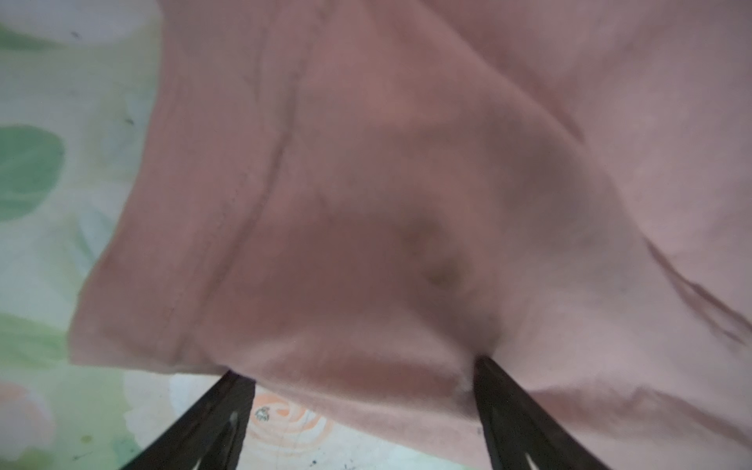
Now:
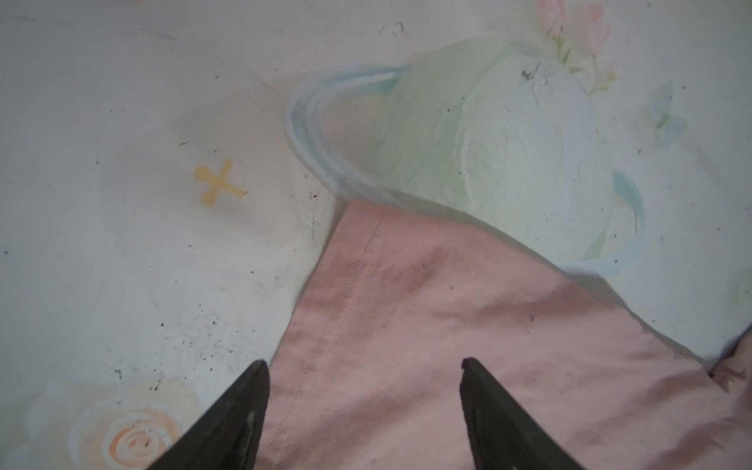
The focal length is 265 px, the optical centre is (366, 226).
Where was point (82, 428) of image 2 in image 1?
out of view
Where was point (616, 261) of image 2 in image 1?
out of view
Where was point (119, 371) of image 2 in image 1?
out of view
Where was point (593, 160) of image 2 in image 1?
out of view
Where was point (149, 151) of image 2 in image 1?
out of view
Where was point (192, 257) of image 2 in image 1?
out of view
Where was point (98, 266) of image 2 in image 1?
out of view
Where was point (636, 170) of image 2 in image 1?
out of view
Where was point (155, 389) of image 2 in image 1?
out of view
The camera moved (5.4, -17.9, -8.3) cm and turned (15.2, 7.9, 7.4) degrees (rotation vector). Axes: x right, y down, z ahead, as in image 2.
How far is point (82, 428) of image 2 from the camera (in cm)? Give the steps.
Same point in image 1: out of view, so can't triangulate
Depth ≈ 13.0 cm
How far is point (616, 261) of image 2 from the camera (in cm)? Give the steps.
Same point in image 1: out of view, so can't triangulate
Depth ≈ 20.7 cm
